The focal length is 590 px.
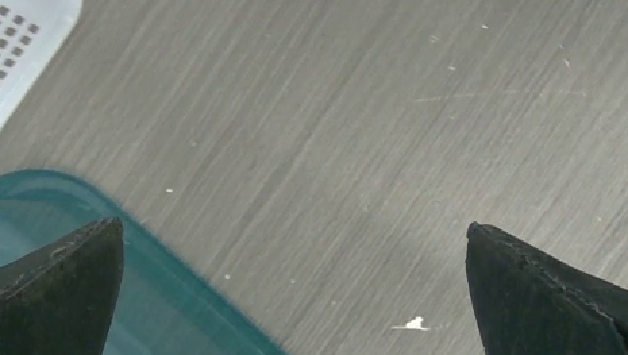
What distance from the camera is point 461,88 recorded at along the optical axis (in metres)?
0.379

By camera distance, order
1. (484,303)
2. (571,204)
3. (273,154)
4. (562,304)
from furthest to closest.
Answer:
(273,154) > (571,204) > (484,303) > (562,304)

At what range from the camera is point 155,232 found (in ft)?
1.335

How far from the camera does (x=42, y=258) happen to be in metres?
0.112

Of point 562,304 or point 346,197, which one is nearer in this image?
point 562,304

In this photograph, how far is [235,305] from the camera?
0.392 metres

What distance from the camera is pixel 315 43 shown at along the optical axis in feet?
1.310

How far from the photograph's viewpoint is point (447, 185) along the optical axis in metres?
0.375

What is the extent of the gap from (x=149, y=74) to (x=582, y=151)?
0.297 meters

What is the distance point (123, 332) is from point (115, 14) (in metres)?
0.236

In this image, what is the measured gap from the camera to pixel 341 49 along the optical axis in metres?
0.396

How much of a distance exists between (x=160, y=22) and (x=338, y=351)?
0.263 meters

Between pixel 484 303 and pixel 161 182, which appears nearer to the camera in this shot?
pixel 484 303

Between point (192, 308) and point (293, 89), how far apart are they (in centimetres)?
16.4

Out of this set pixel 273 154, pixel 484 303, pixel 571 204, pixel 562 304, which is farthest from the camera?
pixel 273 154

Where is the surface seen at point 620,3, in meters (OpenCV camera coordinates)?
(0.193, -0.110, 0.366)

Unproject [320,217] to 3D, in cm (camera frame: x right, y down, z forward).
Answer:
(0.4, 2.6, 38.8)

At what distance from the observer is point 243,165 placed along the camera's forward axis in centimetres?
40.0

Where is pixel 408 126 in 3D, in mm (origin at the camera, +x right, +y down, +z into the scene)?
(62, -34, 383)

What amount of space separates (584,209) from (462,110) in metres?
0.096

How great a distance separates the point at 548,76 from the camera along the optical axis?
37.0cm

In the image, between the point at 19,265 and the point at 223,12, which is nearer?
the point at 19,265

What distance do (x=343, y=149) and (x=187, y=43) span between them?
0.453 ft
